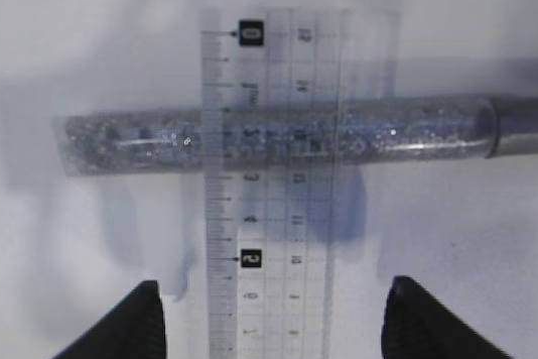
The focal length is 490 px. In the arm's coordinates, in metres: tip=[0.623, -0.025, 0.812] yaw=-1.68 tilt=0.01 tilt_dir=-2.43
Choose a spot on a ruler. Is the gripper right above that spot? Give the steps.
Ruler: pixel (274, 227)
Spot straight below the gripper: (272, 292)
Error right in the picture: about 0.000 m
Error up in the picture: about 0.017 m
Picture right, in the arm's axes = (cos(yaw), sin(yaw)) = (cos(-1.68), sin(-1.68)) = (-0.109, -0.994)
Picture up, in the arm's axes = (-sin(yaw), cos(yaw)) = (0.994, -0.109)
Move = error right * picture right + error up * picture up = 0.000 * (-0.109, -0.994) + 0.017 * (0.994, -0.109) = (0.017, -0.002) m
New position = tip + move = (0.623, -0.025) + (0.017, -0.002) = (0.640, -0.027) m
Distance to move = sqrt(0.017^2 + (-0.002)^2) = 0.017 m
Lined up (within 0.02 m)? 0.017 < 0.02, so yes
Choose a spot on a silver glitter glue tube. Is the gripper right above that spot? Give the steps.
Silver glitter glue tube: pixel (295, 135)
Spot straight below the gripper: (272, 292)
Error right in the picture: about 0.005 m
Error up in the picture: about 0.039 m
Picture right, in the arm's axes = (cos(yaw), sin(yaw)) = (cos(-1.68), sin(-1.68)) = (-0.109, -0.994)
Picture up, in the arm's axes = (-sin(yaw), cos(yaw)) = (0.994, -0.109)
Move = error right * picture right + error up * picture up = 0.005 * (-0.109, -0.994) + 0.039 * (0.994, -0.109) = (0.038, -0.009) m
New position = tip + move = (0.623, -0.025) + (0.038, -0.009) = (0.661, -0.034) m
Distance to move = sqrt(0.038^2 + (-0.009)^2) = 0.039 m
Lined up (within 0.02 m)? 0.039 >= 0.02, so no
